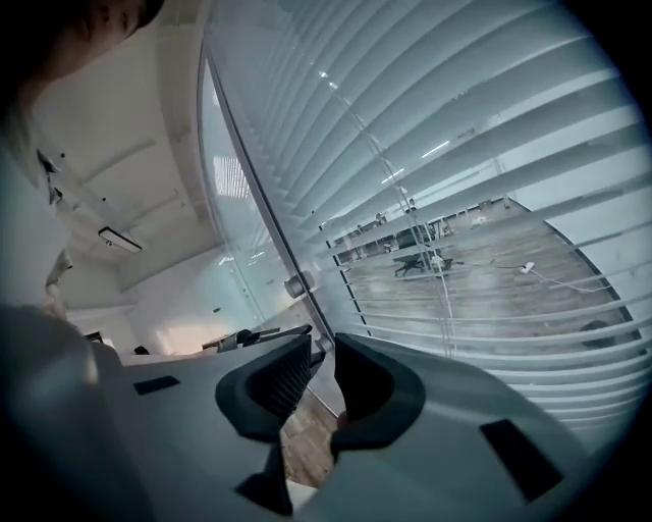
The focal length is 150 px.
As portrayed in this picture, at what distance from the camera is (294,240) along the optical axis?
0.678ft

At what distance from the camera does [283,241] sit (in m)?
0.215

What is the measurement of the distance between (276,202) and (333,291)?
14.6 centimetres

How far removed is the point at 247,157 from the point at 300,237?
0.160m

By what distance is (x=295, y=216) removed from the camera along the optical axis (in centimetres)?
19.3

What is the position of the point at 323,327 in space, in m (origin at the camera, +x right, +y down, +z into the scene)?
(-0.001, 0.107, 0.223)

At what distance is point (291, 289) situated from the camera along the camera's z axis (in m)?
0.225

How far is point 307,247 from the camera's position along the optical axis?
0.200m

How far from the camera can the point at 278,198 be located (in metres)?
0.201

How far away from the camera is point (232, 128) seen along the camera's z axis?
0.200 m

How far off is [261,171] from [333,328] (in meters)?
0.258

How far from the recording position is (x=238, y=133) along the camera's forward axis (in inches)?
7.79

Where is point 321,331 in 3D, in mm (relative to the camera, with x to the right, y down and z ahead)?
(-4, 116, 228)

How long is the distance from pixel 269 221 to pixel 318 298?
0.440 ft

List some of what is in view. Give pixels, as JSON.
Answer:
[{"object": "thin cord", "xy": [442, 289]}, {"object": "blinds", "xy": [459, 153]}]
